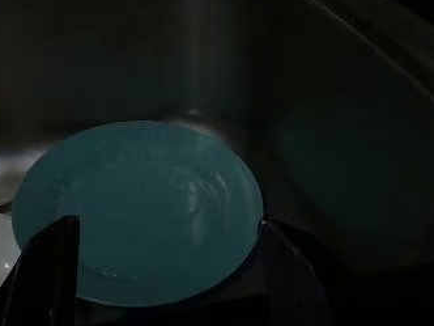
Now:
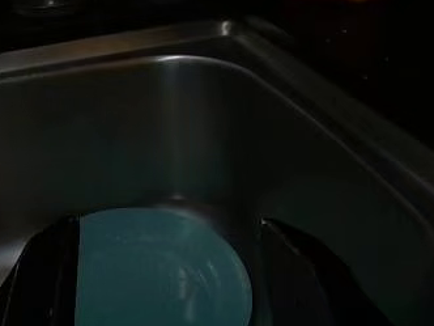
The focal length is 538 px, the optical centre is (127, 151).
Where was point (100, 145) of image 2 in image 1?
[115, 53]
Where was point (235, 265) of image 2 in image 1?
[248, 181]
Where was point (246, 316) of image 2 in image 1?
[255, 231]
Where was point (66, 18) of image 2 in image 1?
out of view
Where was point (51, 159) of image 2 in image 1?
[65, 64]
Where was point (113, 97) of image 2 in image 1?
[131, 1]
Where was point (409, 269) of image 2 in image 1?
out of view
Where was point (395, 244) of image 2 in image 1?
[422, 154]
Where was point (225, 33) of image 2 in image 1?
out of view
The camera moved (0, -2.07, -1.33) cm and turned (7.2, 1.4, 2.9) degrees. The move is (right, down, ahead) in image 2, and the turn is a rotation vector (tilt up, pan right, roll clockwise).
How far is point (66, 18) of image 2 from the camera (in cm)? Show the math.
In image 1: out of view, so can't triangulate
Depth by eye: about 48.4 cm
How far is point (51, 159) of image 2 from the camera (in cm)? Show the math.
In image 1: (65, 64)
Lens distortion: small
Corrected for the turn = (65, 64) rotated by (-7.2, -1.4, -2.9) degrees = (50, 136)
Parallax in y = 136 - 159 = -23 px
Pixels from centre = 136 - 151 = -15 px
Depth = (focal length * move down - pixels from centre * move ahead) / parallax = (538 * (-2.07) - (-15) * (-1.33)) / (-23) = (-1113.66 - 19.95) / (-23) = -1133.61 / (-23) = 49.3 cm
